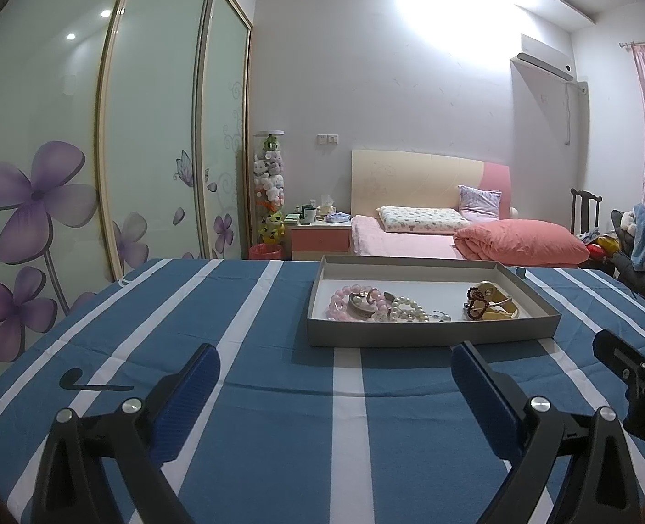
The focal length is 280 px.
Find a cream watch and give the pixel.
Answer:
[498, 303]

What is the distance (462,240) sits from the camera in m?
1.50

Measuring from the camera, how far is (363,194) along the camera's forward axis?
220.6 centimetres

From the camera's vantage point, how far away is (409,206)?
86.58 inches

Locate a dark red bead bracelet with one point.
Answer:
(474, 299)

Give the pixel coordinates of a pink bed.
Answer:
(429, 240)

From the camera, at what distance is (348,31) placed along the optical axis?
1.80 metres

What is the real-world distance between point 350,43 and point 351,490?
8.605 feet

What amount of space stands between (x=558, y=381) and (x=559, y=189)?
3024 millimetres

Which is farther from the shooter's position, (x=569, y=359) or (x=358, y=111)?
(x=358, y=111)

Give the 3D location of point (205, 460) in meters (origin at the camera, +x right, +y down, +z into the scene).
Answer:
(-0.087, 0.142, 0.154)

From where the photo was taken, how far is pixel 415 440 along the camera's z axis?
6.83 inches

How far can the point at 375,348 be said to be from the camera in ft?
0.94

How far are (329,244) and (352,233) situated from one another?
7.32 inches

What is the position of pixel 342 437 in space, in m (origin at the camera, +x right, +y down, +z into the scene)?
(0.013, 0.132, 0.183)

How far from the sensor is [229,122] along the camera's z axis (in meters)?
1.78

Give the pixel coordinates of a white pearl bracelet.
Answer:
[406, 310]

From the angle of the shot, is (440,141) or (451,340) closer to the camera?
(451,340)

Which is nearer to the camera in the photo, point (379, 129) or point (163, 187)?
point (163, 187)

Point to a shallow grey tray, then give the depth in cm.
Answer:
[429, 334], 27.5 cm

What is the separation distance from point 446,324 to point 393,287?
0.534 ft

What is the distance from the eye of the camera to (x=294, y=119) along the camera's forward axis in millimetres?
2094

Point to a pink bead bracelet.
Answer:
(342, 306)
